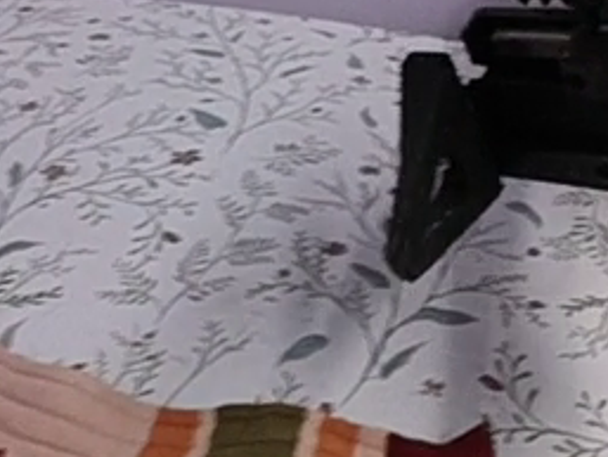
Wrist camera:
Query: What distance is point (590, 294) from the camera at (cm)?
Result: Approximately 37.2 centimeters.
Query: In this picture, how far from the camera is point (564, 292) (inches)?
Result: Approximately 14.6 inches.
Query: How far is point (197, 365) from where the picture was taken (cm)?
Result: Approximately 31.8 centimeters.
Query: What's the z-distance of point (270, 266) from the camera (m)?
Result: Approximately 0.375 meters.
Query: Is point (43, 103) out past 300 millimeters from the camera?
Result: Yes.
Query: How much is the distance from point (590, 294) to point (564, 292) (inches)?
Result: Approximately 0.6 inches.
